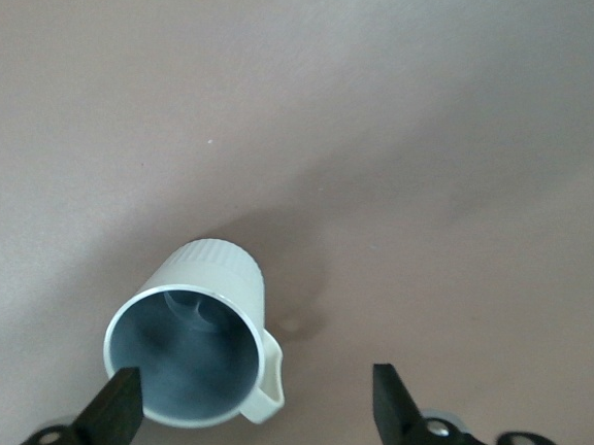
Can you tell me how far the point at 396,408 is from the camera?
0.386 ft

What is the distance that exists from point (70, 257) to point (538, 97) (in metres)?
0.334

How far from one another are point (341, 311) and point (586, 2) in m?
0.251

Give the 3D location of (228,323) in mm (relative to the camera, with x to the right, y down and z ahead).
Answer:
(-46, 68, 265)

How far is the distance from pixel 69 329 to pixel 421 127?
0.945 ft

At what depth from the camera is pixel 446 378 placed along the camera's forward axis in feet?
1.014

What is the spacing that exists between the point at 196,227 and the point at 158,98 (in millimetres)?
88

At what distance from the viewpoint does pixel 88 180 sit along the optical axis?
26.4 cm

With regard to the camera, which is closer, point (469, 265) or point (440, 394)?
point (469, 265)

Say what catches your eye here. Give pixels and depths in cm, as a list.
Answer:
- cup (196, 339): 25.0 cm

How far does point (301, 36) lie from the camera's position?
0.250 meters

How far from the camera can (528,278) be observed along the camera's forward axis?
0.958ft

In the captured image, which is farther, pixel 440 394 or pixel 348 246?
pixel 440 394

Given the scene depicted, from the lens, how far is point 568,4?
0.249m

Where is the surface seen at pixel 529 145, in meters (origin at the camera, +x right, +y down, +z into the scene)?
(0.155, -0.051, 0.269)

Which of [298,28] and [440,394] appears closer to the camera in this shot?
[298,28]

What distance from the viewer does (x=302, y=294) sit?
0.953 feet

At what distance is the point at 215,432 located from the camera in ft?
1.020
